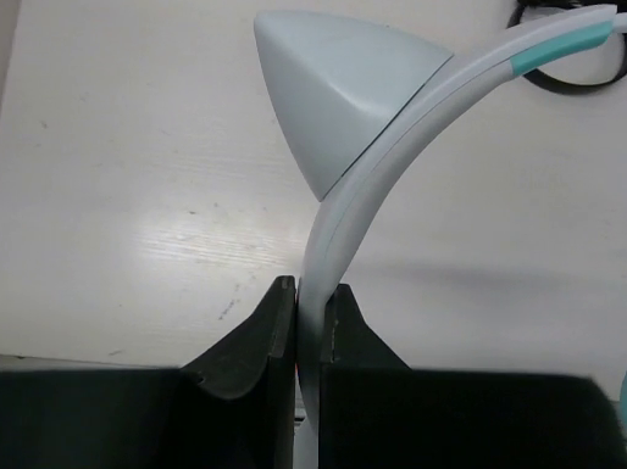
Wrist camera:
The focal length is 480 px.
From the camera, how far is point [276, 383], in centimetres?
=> Depth: 7.4 cm.
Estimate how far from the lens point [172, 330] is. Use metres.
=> Point [172, 330] sits about 0.494 m away.
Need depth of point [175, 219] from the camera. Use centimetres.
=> Around 50.7 cm.
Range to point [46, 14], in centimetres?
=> Its depth is about 52.8 cm.
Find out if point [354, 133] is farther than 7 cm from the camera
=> Yes
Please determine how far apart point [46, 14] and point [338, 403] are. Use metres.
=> It's about 0.627 m.
